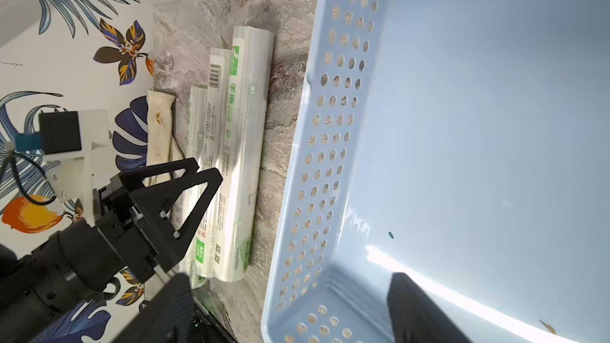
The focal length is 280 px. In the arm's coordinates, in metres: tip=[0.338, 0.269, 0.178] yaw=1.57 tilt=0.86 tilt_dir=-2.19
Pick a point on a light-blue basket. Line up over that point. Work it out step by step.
Light-blue basket: pixel (498, 152)
Where the gripper would land: (443, 202)
Error right in the image ≈ 0.034 m
Error up in the image ≈ 0.038 m
Image right, in the arm's axes = (cos(yaw), sin(yaw)) = (cos(1.57), sin(1.57)) = (0.001, 1.000)
Image up, in the arm's axes = (-sin(yaw), cos(yaw)) = (-1.000, 0.001)
Move = error right × image right + error up × image up = 0.034 × (0.001, 1.000) + 0.038 × (-1.000, 0.001) = (-0.038, 0.034) m
New position = tip + move = (0.338, 0.269) + (-0.038, 0.034) = (0.300, 0.303) m
Distance to move = √((-0.038)² + 0.034²) = 0.051 m
Lined up already (within 0.02 m)? 0.051 ≥ 0.02, so no
